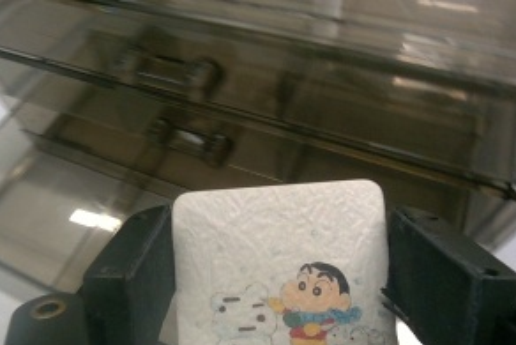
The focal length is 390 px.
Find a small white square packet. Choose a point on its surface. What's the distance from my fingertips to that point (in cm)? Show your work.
Where the fingertips would meet: at (277, 234), depth ≈ 11.2 cm
Small white square packet: at (287, 324), depth ≈ 8.5 cm
Ahead = object depth − fingertip depth = 8.5 − 11.2 = -2.7 cm
Right of the fingertips ≈ 0.0 cm
Down from the fingertips ≈ 1.8 cm
Distance = √(ahead² + right² + down²) = √((-2.7)² + 0.0² + 1.8²) = 3.2 cm
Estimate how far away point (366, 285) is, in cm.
8.6
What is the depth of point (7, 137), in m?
0.23
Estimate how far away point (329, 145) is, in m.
0.13
